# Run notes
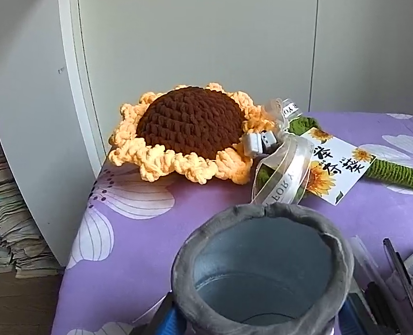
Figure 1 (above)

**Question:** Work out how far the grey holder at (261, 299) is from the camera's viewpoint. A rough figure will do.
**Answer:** 14 centimetres.

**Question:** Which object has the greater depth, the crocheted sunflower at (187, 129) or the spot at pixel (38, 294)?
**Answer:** The spot at pixel (38, 294).

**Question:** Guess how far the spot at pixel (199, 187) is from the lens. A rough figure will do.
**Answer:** 33 centimetres.

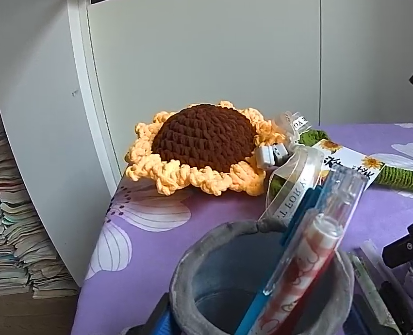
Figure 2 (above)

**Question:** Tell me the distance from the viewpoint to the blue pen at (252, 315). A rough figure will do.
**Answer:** 10 centimetres.

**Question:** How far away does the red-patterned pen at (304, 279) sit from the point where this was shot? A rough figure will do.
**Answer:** 9 centimetres.

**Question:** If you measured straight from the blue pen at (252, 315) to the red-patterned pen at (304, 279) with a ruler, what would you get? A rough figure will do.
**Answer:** 3 centimetres.

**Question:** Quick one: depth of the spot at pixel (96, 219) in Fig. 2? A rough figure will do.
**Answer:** 73 centimetres.

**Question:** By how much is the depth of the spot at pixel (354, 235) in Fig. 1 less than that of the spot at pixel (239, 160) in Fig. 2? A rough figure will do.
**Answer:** 9 centimetres.

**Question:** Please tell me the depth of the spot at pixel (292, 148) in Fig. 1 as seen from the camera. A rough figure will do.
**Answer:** 27 centimetres.

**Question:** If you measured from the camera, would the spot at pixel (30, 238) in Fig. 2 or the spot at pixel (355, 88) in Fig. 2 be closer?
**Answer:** The spot at pixel (355, 88) in Fig. 2.

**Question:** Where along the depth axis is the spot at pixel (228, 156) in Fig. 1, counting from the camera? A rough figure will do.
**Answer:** 31 centimetres.

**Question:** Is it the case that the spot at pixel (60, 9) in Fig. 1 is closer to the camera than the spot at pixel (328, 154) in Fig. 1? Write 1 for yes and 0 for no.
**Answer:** 0

